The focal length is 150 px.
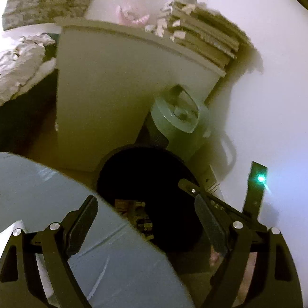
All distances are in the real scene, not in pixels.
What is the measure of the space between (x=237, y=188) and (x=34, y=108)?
3.385 ft

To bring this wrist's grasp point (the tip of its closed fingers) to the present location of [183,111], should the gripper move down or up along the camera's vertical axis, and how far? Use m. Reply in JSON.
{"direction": "up", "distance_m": 0.155}

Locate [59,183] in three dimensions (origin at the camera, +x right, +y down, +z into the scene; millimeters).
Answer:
(-128, 40, 166)

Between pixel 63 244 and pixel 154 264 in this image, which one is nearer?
pixel 63 244

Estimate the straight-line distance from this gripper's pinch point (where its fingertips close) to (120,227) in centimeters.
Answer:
7.4

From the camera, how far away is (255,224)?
0.148 m

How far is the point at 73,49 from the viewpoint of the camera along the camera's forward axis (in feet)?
1.010

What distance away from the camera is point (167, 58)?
0.390 metres

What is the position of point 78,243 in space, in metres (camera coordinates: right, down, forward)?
(-0.046, 0.055, 0.069)

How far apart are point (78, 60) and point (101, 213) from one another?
44.1 centimetres

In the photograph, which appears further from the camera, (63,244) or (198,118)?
(198,118)

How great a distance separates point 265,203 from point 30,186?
510 millimetres

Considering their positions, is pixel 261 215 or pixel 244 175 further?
pixel 244 175

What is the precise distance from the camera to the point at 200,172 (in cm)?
56.4

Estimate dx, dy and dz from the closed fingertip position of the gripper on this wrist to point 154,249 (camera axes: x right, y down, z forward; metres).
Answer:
(0.009, 0.086, 0.033)

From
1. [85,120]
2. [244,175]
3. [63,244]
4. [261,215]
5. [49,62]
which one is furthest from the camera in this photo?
[49,62]

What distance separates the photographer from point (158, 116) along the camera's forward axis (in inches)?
15.69

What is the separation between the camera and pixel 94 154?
2.198 feet

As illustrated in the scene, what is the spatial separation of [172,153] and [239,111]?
0.931 feet

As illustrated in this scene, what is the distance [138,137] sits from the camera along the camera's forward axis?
540 millimetres

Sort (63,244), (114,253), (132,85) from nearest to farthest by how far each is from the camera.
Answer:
1. (63,244)
2. (114,253)
3. (132,85)

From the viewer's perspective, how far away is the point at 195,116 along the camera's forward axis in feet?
1.270

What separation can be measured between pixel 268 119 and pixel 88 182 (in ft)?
2.754

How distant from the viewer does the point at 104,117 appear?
1.724 feet

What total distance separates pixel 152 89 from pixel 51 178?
422mm

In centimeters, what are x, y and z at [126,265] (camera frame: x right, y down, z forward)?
(-3.1, 13.3, 13.5)

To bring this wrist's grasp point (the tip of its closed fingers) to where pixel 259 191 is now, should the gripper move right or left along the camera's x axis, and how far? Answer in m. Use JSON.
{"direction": "right", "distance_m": 0.164}
